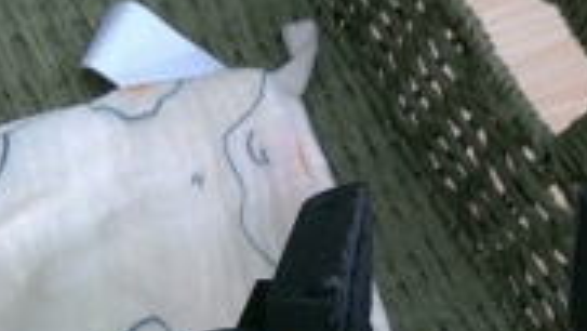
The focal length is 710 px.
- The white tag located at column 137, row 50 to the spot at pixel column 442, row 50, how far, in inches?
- Estimated: 4 in.
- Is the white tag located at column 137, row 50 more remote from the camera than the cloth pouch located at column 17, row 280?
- Yes
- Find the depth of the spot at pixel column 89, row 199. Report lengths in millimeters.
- Looks like 202 mm.
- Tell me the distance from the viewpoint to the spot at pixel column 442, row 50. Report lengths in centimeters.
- 21 cm.
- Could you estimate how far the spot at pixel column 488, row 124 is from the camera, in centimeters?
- 20 cm.
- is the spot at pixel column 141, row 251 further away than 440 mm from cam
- No
